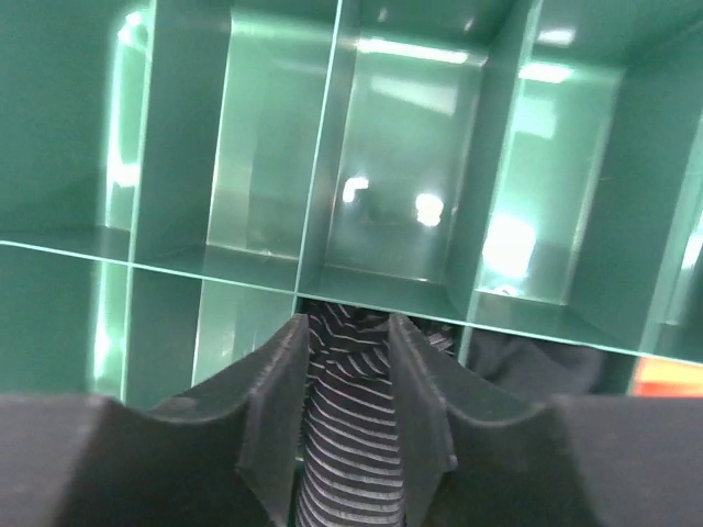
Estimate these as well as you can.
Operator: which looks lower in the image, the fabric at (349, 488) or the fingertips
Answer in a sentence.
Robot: In the image, the fabric at (349, 488) appears lower than the fingertips.
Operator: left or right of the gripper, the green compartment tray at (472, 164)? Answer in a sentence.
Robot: In the photo, the green compartment tray is found to the right of the gripper.
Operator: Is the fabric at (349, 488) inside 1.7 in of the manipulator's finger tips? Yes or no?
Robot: no
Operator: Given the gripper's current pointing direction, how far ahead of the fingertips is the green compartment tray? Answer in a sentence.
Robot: Along where the gripper points, the separation between its tips and the green compartment tray is 2.8 in.
